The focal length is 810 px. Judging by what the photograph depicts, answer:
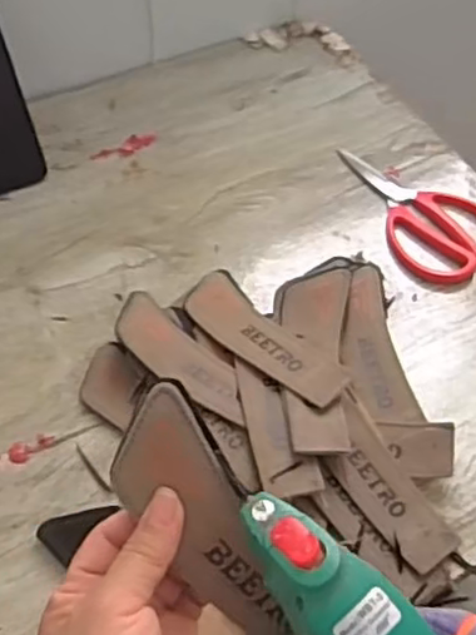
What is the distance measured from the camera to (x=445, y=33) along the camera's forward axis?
1206 mm

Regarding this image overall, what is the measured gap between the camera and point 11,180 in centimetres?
74.3

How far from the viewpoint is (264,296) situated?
25.59 inches

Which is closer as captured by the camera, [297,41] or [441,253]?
[441,253]

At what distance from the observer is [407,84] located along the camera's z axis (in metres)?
1.292

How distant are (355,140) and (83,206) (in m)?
0.273

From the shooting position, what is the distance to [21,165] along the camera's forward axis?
74.3cm

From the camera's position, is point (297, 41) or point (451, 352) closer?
point (451, 352)

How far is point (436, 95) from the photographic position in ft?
4.251

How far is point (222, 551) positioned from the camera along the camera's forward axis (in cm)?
36.4

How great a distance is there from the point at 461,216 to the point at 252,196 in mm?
191

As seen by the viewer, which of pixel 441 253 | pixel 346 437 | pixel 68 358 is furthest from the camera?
pixel 441 253

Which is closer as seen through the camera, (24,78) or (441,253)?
(441,253)

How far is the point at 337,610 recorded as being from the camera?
0.319 m

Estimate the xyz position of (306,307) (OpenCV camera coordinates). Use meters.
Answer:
(0.053, -0.008, 0.625)

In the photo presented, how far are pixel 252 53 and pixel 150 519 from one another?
0.658 m

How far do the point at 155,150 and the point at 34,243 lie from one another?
15.8 centimetres

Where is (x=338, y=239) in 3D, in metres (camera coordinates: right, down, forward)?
(0.089, -0.069, 0.707)

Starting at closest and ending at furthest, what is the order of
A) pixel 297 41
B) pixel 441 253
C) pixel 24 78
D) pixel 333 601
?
pixel 333 601 → pixel 441 253 → pixel 24 78 → pixel 297 41

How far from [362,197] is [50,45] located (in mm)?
352

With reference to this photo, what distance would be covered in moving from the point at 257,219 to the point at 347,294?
0.140 metres

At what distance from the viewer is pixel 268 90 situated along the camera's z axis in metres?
0.843

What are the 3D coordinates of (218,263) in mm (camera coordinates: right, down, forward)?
(-16, -47, 688)
